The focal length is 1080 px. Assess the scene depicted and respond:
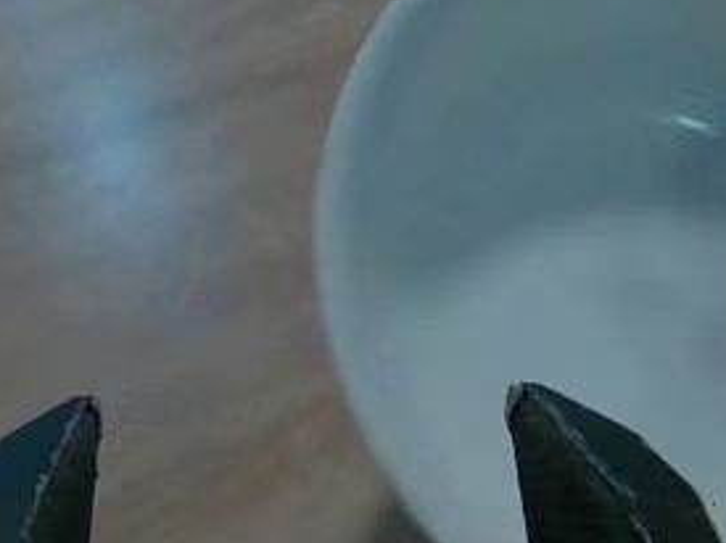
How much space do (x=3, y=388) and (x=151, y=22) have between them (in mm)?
215

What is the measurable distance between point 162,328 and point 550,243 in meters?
0.12

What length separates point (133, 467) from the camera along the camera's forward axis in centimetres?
25.9

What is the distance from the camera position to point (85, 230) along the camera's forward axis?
341mm

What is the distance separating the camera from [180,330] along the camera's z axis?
29.8cm

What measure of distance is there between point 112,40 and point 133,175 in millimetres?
104

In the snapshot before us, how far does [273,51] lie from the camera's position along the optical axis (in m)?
0.42

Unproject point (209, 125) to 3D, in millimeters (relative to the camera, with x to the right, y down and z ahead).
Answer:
(-54, -52, 385)

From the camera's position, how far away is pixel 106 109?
0.40 meters

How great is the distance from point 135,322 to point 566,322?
0.13 metres

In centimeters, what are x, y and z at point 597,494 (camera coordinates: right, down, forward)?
(1.8, 1.7, 8.7)

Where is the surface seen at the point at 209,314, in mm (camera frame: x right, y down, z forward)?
(-43, 12, 303)

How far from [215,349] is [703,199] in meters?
0.13

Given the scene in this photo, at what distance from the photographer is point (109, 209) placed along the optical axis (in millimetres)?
349

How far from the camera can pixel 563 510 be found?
94 mm

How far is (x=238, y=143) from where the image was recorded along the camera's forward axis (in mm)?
374

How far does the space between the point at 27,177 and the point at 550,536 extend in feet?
1.00

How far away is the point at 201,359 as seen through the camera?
0.944ft
